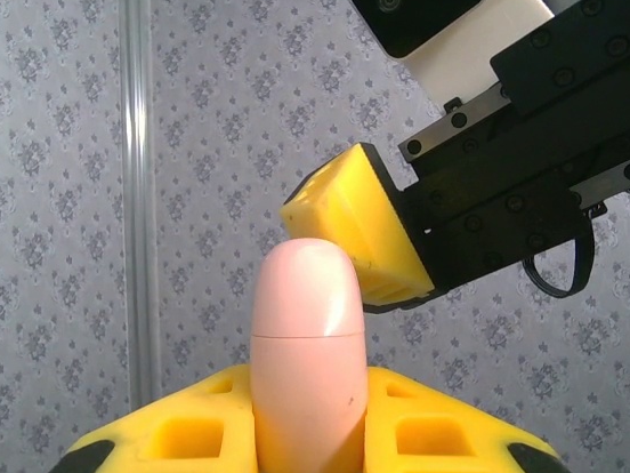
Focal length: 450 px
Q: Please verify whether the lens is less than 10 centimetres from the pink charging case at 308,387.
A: yes
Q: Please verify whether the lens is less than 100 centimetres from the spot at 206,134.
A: yes
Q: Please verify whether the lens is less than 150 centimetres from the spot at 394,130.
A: yes
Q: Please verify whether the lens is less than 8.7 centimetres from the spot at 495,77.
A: no
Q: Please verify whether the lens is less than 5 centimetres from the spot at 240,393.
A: no
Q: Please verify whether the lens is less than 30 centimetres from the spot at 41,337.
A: no
